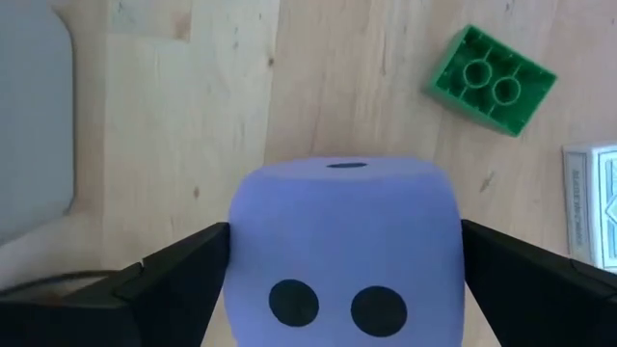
If pixel rows were numbered from the bottom of the photo upward, which of the small green brick @ (487,81) or the purple die @ (345,278) would sit on a higher-numbered row?
1. the purple die 2. the small green brick
2.

If rows were numbered upward starting from the bottom edge, which of the purple die @ (345,278) or the small green brick @ (487,81) would be in a higher-numbered row?
1. the small green brick 2. the purple die
1.

Which way, left or right in the camera's view, would the small green brick @ (487,81) move if kicked on the side turned toward the purple die @ (345,278)?
1. left 2. right
2.

If the robot shifts sideways to the camera's left, does it go toward or away from the small green brick @ (487,81)?
1. away from 2. toward
1.

To focus on the small green brick @ (487,81) instead of the purple die @ (345,278), should a photographer set the lens nearer or farther?
1. farther 2. nearer
1.

